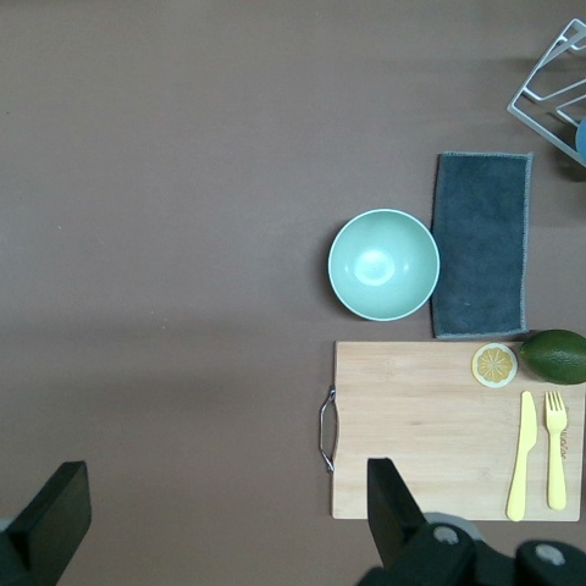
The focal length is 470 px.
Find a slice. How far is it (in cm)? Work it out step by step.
Pixel: (495, 363)
Edge pixels: (478, 381), (510, 349)
Apparent span = sqrt((510 - 478)^2 + (381 - 349)^2) = 45 px
True span: about 5.8 cm
Distance = focal length * true span / apparent span = 470 * 5.8 / 45 = 60.6 cm
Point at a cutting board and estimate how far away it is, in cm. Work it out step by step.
Pixel: (413, 408)
Edge pixels: (339, 428), (583, 431)
Apparent span = sqrt((583 - 339)^2 + (431 - 428)^2) = 244 px
True span: about 32.1 cm
Distance = focal length * true span / apparent span = 470 * 32.1 / 244 = 61.8 cm
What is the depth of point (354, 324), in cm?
61.6
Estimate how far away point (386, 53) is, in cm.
59.5
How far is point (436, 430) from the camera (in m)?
0.61
